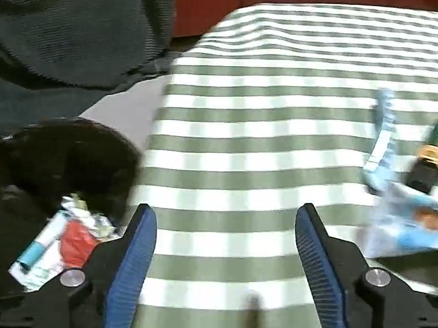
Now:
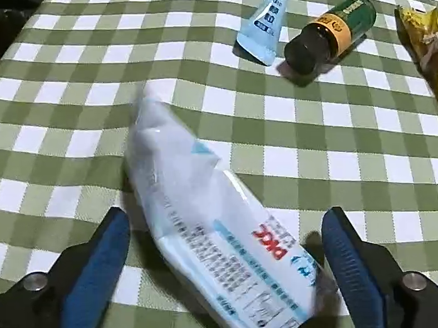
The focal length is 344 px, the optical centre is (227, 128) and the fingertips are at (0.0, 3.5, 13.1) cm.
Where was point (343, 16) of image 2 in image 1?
out of view
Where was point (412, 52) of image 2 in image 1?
out of view
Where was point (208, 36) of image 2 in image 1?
[343, 177]
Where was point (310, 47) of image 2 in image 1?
[423, 180]
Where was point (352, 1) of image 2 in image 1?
out of view
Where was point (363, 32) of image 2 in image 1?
out of view
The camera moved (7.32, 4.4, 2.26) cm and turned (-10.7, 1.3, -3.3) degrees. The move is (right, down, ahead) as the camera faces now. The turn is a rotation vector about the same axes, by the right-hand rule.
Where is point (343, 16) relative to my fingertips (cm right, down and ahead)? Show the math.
Match in image 1: out of view, so can't triangulate
Estimated depth ≈ 17.2 cm
Right of the camera ≈ 6.3 cm
Down from the camera ≈ -6.1 cm
From the fingertips = (right, down, depth) - fingertips = (6.3, -6.1, 17.2) - (0.0, 3.5, 13.1) = (6.3, -9.6, 4.1) cm
Between the fingers? no
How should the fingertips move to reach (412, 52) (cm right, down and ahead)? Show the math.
Match in image 1: out of view, so can't triangulate
Estimated depth ≈ 19.7 cm
Right of the camera ≈ 12.1 cm
Down from the camera ≈ -4.9 cm
From the fingertips = (right, down, depth) - fingertips = (12.1, -4.9, 19.7) - (0.0, 3.5, 13.1) = (12.1, -8.4, 6.6) cm
Between the fingers? no
